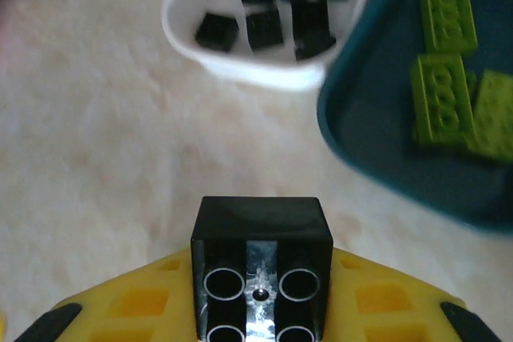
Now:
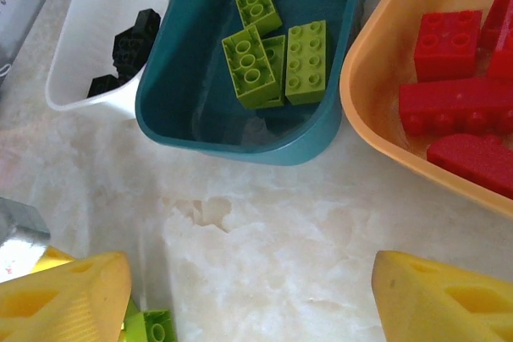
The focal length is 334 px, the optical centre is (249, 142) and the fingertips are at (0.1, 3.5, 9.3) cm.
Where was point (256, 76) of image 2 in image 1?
[450, 117]
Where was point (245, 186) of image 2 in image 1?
[382, 215]
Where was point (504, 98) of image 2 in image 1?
out of view
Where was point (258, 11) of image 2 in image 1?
[455, 32]
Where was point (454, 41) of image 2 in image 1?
out of view
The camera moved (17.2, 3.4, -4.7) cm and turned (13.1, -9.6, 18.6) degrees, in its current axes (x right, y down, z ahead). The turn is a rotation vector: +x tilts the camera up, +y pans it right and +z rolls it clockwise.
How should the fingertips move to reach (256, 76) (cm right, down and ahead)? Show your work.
In image 1: (450, 117)
Lens distortion: small
Without the rotation = (450, 117) rotated by (-13.1, 9.6, -18.6) degrees = (522, 114)
Disparity in x = 522 − 256 = 266 px
Pixels from centre = 522 − 249 = 273 px
Depth = (focal length × move right − pixels from centre × move ahead) / disparity = (334 × 17.2 − 273 × (-4.7)) / 266 = (5744.8 − (-1283.1)) / 266 = 7027.9 / 266 = 26.4 cm
Right of the camera = (x − centre x) × depth / focal length = (256 − 249) × 26.4 / 334 = 0.6 cm
Down from the camera = (y − centre y) × depth / focal length = (76 − 142) × 26.4 / 334 = -5.2 cm
From the fingertips = (right, down, depth) − fingertips = (0.6, -5.2, 26.4) − (0.1, 3.5, 9.3) = (0.5, -8.7, 17.1) cm
Is that point where the fingertips would close? no
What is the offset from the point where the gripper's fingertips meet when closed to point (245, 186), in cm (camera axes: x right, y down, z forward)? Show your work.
In image 1: (382, 215)
Lens distortion: small
Without the rotation = (382, 215) rotated by (-13.1, 9.6, -18.6) degrees = (497, 245)
Disparity in x = 497 − 245 = 252 px
Pixels from centre = 497 − 249 = 248 px
Depth = (focal length × move right − pixels from centre × move ahead) / disparity = (334 × 17.2 − 248 × (-4.7)) / 252 = (5744.8 − (-1165.6)) / 252 = 6910.4 / 252 = 27.4 cm
Right of the camera = (x − centre x) × depth / focal length = (245 − 249) × 27.4 / 334 = -0.3 cm
Down from the camera = (y − centre y) × depth / focal length = (186 − 142) × 27.4 / 334 = 3.6 cm
From the fingertips = (right, down, depth) − fingertips = (-0.3, 3.6, 27.4) − (0.1, 3.5, 9.3) = (-0.4, 0.1, 18.1) cm
Is that point where the fingertips would close? no
